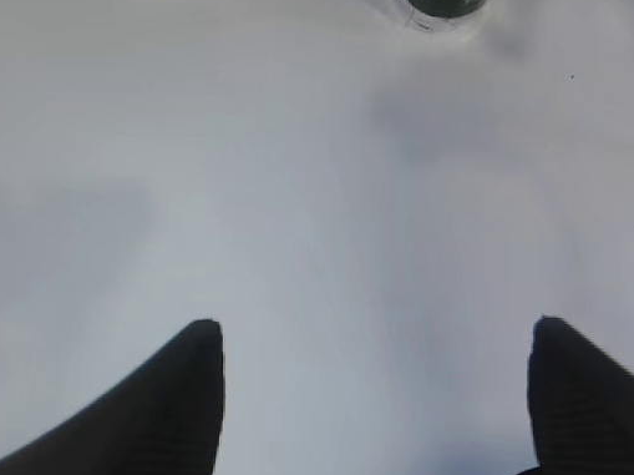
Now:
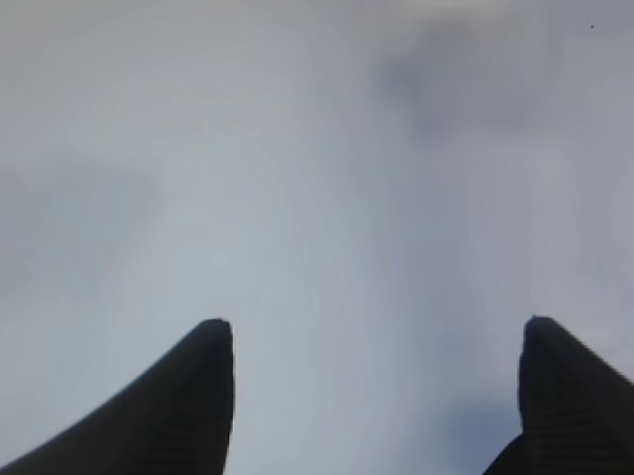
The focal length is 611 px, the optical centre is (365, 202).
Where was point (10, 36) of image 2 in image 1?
[10, 82]
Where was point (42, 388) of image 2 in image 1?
[31, 430]
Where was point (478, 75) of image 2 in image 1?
[464, 121]
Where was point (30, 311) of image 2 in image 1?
[21, 352]
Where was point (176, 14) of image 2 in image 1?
[172, 61]
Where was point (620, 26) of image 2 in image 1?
[599, 75]
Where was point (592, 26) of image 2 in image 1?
[572, 75]
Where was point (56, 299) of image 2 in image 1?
[47, 341]
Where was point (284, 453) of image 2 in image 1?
out of view
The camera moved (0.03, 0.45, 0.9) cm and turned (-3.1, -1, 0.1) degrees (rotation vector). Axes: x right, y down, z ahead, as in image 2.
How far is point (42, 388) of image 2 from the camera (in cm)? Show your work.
Match in image 1: (31, 430)
Lens distortion: small
With the camera's turn undone = (31, 430) rotated by (3.1, 1, -0.1) degrees = (51, 392)
Shift in x = 51 − 42 = 9 px, too small to triangulate
Depth by eye ≈ 32.9 cm
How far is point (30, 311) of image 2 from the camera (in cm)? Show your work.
Match in image 1: (21, 352)
Lens distortion: small
With the camera's turn undone = (21, 352) rotated by (3.1, 1, -0.1) degrees = (39, 317)
Shift in x = 39 − 30 = 9 px, too small to triangulate
Depth by eye ≈ 33.2 cm
